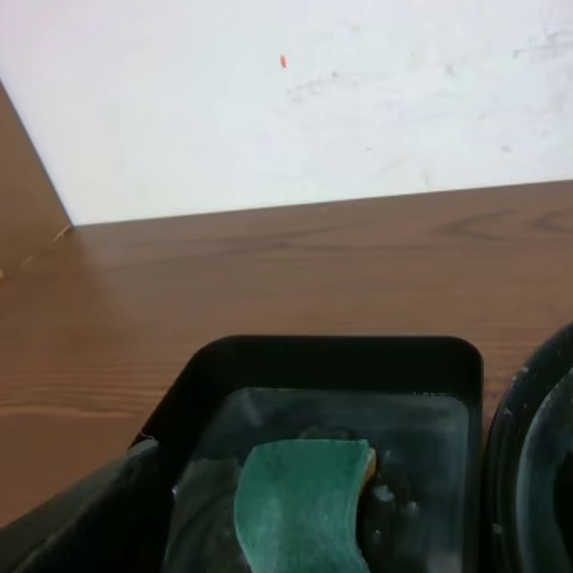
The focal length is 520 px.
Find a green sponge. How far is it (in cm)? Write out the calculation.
Position in the image: (304, 476)
Edges: (234, 506), (355, 506)
Size in the image = 355 - 234 = 121 px
Physical size ≈ 5.9 cm
Depth = focal length * physical size / size in the image = 520 * 5.9 / 121 = 25.4 cm
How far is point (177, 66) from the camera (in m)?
0.564
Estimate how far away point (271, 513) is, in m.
0.241
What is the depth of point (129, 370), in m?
0.410
